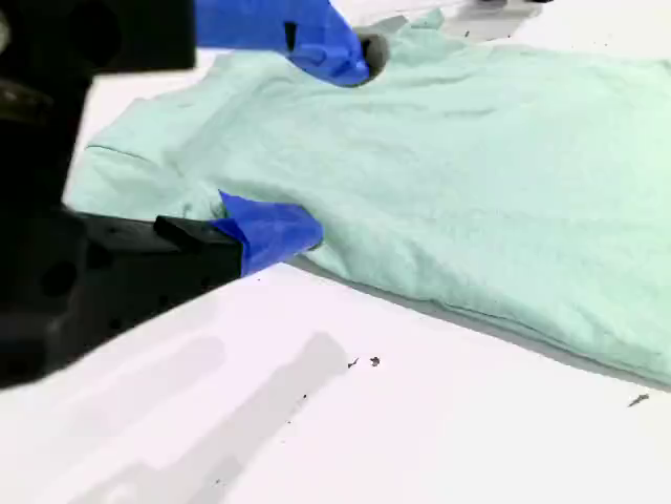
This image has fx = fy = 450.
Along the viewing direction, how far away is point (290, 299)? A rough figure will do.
About 6 inches
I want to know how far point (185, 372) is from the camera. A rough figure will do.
About 5 inches
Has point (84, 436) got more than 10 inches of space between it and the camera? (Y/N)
N
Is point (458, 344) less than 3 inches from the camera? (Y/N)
N
